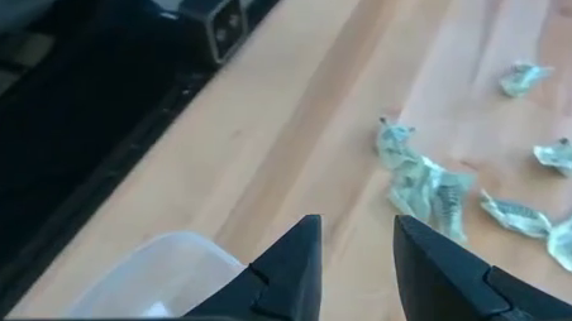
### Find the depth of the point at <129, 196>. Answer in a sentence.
The photo places the point at <129, 196> at a depth of 26.9cm.

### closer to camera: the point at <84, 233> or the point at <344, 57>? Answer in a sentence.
Between the point at <84, 233> and the point at <344, 57>, the one closer to the camera is the point at <84, 233>.

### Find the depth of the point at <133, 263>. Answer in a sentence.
From where the picture was taken, the point at <133, 263> is about 19.3cm away.

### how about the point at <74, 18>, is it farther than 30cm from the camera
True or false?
True.

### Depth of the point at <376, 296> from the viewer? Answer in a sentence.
The point at <376, 296> has a depth from the camera of 24.2cm.

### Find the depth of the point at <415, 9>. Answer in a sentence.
The distance between the lens and the point at <415, 9> is 38.4cm.

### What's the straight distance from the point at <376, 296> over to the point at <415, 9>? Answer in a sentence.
Measured in 3D, the distance from the point at <376, 296> to the point at <415, 9> is 27.5cm.

